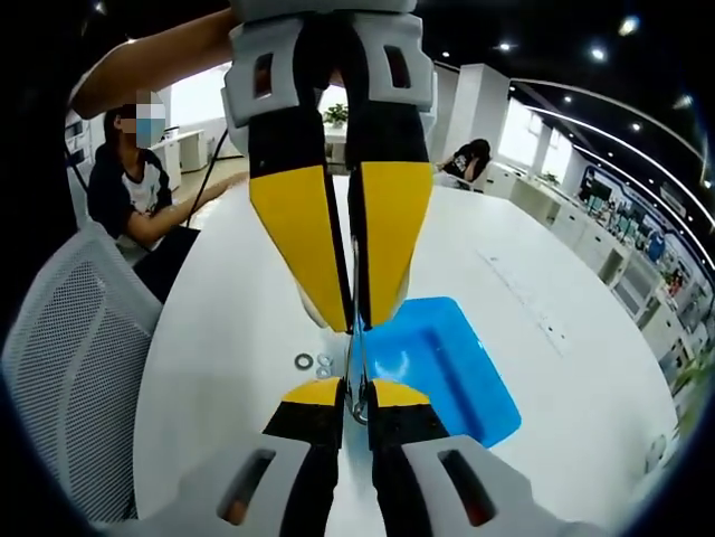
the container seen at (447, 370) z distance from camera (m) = 0.235
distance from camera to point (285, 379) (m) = 0.207
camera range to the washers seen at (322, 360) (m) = 0.232
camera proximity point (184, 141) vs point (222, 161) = point (184, 141)
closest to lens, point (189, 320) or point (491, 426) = point (491, 426)
